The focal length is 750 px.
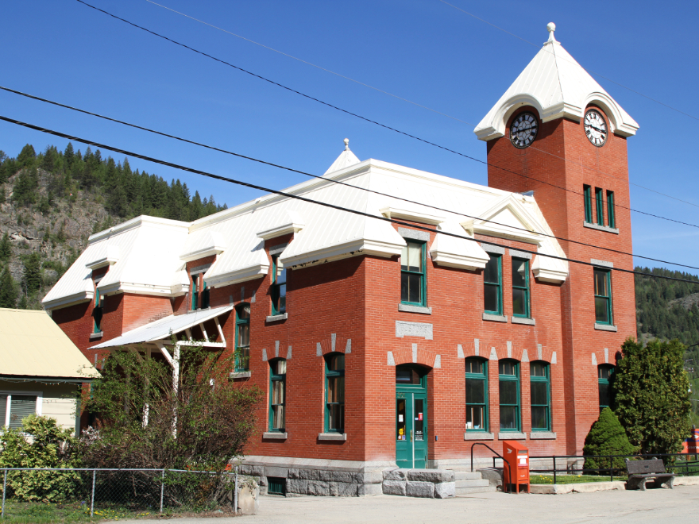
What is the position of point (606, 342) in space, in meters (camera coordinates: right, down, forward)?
(8.97, 2.81, 26.20)

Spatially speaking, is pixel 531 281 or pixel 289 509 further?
pixel 531 281

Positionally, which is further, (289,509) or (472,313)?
(472,313)

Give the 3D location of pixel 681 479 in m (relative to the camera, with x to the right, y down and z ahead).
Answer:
(9.75, 6.41, 22.05)

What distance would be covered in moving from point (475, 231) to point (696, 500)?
32.4 ft

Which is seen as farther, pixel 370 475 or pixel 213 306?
pixel 213 306

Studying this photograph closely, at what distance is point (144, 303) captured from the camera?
97.7 feet

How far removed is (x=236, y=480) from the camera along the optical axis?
49.9 ft

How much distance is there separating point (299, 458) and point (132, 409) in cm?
584

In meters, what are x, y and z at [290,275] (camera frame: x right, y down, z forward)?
(-1.86, 0.41, 23.72)

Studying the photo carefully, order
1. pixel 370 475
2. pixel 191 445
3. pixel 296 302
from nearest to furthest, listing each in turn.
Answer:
pixel 191 445, pixel 370 475, pixel 296 302

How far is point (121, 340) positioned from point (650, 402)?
18.0 m

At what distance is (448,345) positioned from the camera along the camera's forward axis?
73.3 feet

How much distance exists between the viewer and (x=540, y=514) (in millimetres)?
15097

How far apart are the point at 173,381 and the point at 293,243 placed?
6.87 metres

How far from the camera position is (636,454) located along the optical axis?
23268 millimetres

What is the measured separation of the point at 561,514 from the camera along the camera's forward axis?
15.1 metres

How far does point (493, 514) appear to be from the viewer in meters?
15.2

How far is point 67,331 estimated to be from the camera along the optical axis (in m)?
33.5

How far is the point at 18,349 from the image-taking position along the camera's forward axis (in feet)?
68.5

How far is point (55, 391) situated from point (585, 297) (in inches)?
672

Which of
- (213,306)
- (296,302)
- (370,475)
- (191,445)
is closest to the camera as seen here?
(191,445)

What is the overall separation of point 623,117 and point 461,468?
1503cm
